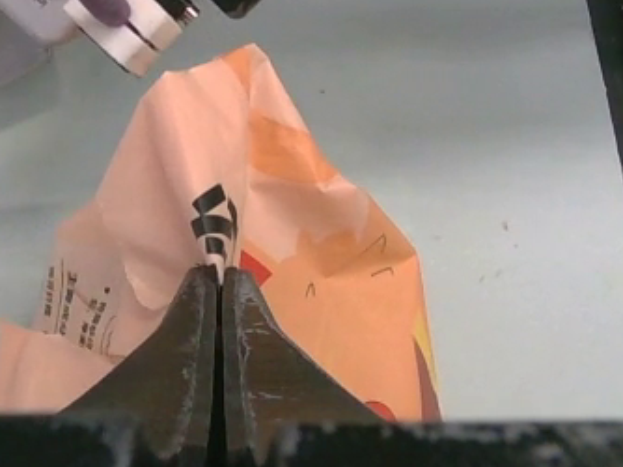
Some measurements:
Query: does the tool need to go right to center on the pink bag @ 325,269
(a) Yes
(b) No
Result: a
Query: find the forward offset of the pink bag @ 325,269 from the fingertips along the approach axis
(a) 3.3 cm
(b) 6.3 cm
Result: a
